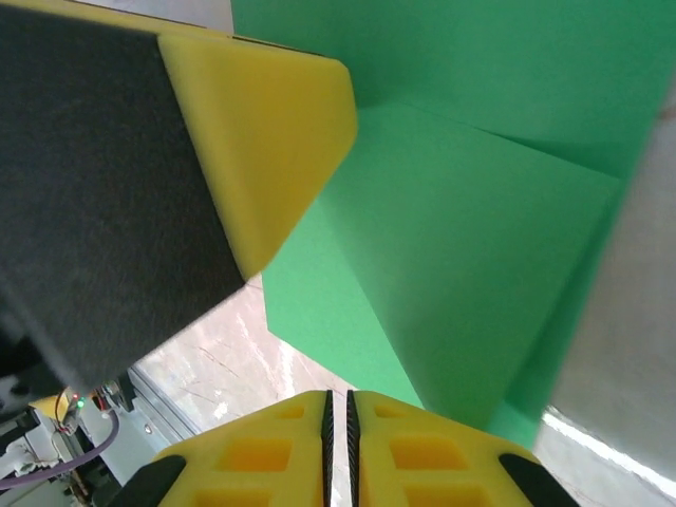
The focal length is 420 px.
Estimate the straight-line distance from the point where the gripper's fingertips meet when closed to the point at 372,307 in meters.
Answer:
0.031

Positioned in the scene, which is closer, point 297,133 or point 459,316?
point 297,133

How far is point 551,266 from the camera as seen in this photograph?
76 millimetres

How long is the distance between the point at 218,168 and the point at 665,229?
0.218ft

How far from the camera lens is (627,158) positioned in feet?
0.203

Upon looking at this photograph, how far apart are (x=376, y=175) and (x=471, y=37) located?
34mm

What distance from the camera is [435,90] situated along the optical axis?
0.254ft

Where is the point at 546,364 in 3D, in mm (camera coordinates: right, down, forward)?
(44, 23, 85)

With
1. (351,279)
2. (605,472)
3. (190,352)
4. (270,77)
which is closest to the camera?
(270,77)

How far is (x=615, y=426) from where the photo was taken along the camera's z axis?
0.080 metres

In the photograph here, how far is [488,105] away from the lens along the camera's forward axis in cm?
7.2

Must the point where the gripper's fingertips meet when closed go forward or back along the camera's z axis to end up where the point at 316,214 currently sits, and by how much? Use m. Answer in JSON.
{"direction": "forward", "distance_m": 0.022}

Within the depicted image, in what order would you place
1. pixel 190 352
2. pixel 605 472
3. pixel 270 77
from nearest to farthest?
pixel 270 77 → pixel 605 472 → pixel 190 352

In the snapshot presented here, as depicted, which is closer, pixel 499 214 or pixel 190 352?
pixel 499 214

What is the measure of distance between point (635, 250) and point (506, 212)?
21 mm

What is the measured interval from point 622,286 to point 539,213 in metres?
0.018

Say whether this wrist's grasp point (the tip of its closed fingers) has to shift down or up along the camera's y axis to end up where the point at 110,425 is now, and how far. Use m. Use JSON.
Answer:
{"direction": "down", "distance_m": 0.154}

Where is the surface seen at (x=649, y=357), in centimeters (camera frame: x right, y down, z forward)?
(5.5, 1.8, 7.1)

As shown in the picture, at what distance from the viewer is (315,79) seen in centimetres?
6.8

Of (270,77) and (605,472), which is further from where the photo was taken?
(605,472)

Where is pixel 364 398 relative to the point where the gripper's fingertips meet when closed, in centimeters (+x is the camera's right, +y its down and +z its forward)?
(0.5, -0.6, -1.0)

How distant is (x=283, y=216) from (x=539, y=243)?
47mm

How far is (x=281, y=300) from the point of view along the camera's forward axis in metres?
0.144

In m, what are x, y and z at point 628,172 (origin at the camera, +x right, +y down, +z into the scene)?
(0.045, -0.012, 0.062)

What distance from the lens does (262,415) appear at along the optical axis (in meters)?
0.076

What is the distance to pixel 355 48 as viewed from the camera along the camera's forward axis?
0.085m

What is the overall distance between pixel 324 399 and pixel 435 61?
68 mm
